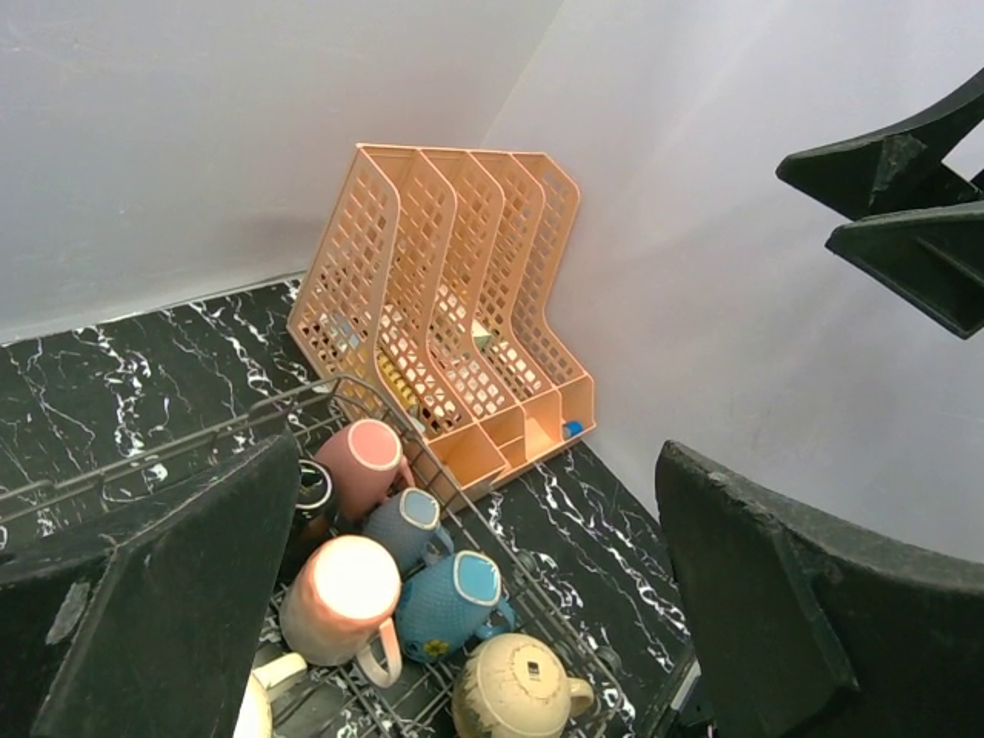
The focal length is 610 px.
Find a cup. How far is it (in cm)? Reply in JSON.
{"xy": [343, 595], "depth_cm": 48.3}
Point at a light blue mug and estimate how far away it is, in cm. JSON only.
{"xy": [405, 523], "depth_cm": 56.5}
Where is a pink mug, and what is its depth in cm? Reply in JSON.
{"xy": [363, 457], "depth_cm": 56.6}
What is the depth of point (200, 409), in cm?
64.4
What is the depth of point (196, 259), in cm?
71.2
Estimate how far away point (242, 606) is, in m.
0.114
